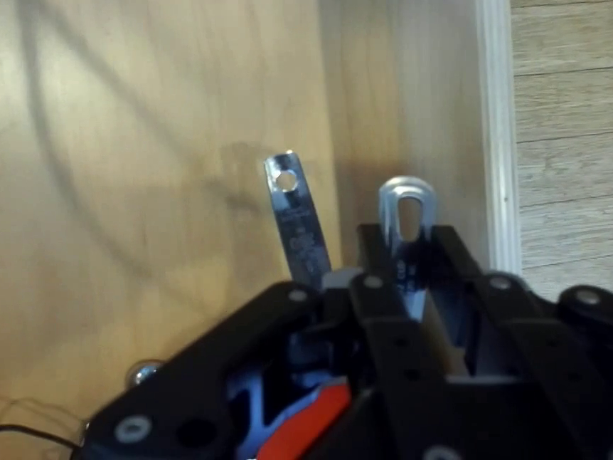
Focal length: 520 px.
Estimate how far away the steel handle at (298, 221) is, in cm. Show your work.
True size ≈ 1.7 cm
Endpoints: (277, 227), (317, 216)
Apparent size = √((317 − 277)² + (227 − 216)²) = 41 px
Depth = focal length × true size / apparent size = 520 × 1.7 / 41 = 21.6 cm
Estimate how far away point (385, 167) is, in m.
0.260
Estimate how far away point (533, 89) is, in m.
1.031
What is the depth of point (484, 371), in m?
0.120
